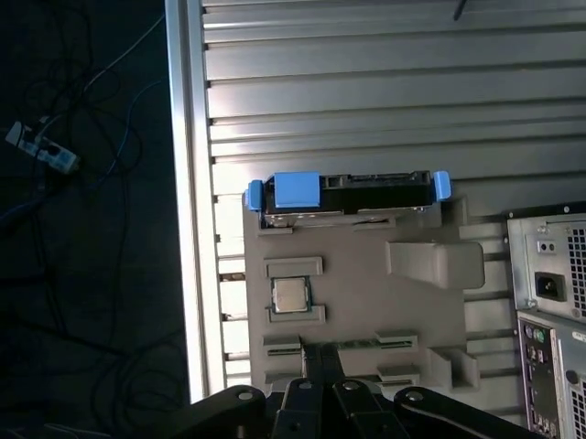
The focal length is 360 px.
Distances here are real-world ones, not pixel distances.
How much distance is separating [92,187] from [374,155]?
3.561 feet

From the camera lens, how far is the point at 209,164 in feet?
1.21

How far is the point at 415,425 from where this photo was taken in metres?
0.10

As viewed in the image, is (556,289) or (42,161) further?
(42,161)

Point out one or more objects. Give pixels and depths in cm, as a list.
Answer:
- processor chip (289, 294): 35.0 cm
- disk (352, 194): 21.5 cm
- grey holder plate (365, 310): 36.1 cm

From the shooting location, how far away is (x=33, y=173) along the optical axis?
1.15m

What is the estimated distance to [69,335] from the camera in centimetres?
114.8

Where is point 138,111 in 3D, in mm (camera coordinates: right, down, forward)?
(-507, -373, 1182)

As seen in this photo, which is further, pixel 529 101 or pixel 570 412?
pixel 529 101

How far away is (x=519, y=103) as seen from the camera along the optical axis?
380 mm

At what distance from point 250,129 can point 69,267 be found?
41.83 inches

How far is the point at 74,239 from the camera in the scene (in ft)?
3.81

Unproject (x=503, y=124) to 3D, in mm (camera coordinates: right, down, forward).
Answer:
(221, -105, 378)

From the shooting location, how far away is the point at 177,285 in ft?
3.85

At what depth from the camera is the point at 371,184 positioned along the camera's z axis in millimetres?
216

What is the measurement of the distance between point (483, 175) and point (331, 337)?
23.0 cm

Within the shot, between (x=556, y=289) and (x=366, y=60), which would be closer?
(x=556, y=289)

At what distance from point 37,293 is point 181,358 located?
1.663 ft
